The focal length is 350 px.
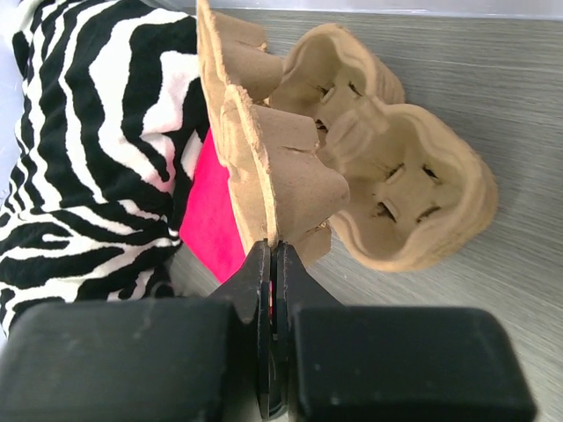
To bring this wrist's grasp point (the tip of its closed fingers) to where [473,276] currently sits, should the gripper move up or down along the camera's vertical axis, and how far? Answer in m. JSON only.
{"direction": "down", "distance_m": 0.035}

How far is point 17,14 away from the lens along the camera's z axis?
1.777 ft

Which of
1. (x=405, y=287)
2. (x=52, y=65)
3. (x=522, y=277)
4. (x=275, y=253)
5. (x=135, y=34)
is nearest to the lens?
(x=275, y=253)

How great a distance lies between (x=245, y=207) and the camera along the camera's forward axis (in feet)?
0.635

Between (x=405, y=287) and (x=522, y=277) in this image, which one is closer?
(x=522, y=277)

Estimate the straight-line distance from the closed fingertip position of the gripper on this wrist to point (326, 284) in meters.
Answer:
0.224

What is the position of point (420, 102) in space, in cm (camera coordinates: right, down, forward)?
(12.9, -10.2, 32.1)

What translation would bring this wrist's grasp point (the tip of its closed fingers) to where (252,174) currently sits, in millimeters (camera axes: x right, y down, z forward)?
(-15, -38, 45)

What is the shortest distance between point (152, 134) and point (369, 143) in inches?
12.12

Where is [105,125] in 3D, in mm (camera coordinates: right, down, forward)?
(-224, -108, 431)

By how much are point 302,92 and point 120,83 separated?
0.841 feet

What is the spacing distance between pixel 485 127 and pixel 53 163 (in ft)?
1.651

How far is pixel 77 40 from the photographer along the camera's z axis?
45.6 centimetres

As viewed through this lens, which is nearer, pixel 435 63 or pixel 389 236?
pixel 389 236

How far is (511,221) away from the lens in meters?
0.264

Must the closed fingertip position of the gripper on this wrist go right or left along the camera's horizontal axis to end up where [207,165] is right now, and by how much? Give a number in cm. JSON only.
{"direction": "left", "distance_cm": 10.2}

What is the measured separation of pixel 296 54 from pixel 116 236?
0.331 m

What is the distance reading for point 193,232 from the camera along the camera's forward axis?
1.578 feet

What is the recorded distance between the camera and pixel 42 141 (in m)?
0.459

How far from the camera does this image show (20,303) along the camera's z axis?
47.6cm

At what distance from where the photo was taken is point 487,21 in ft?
0.962

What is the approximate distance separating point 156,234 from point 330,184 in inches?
15.51

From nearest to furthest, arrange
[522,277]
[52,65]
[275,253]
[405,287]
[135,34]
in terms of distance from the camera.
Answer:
[275,253] → [522,277] → [405,287] → [135,34] → [52,65]

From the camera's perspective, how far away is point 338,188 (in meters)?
0.177

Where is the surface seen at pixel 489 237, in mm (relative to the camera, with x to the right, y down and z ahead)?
(164, 22, 271)

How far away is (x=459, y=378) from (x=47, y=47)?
0.635 metres

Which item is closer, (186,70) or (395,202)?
(395,202)
